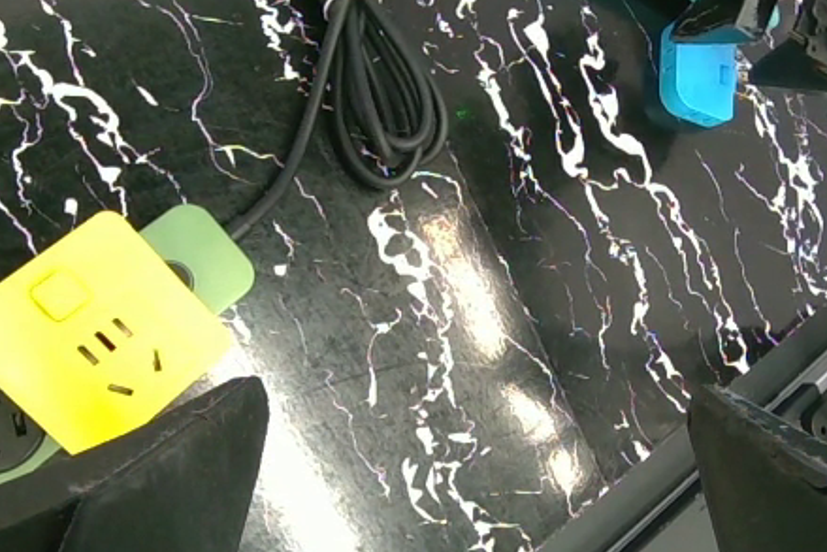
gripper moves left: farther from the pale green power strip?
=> No
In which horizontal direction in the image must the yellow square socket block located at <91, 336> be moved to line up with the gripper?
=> Right
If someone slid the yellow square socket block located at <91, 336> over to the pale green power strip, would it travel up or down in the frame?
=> Up
